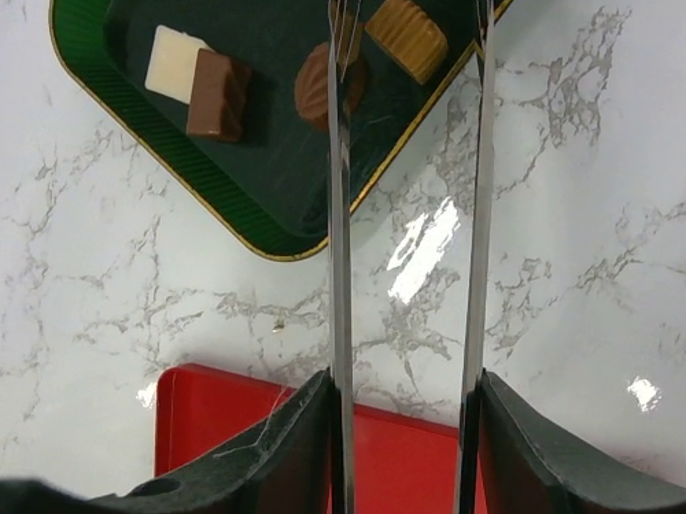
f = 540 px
the brown chocolate at <220, 82> side-to-side offset from the fingertips (millimetres; count left as positive): 78
estimated depth of the dark green tray at <80, 0> (millimetres): 251
fingertip approach offset of the brown chocolate at <220, 82> (millimetres): 137
the dark green tray at <80, 0> side relative to gripper (left/right): left
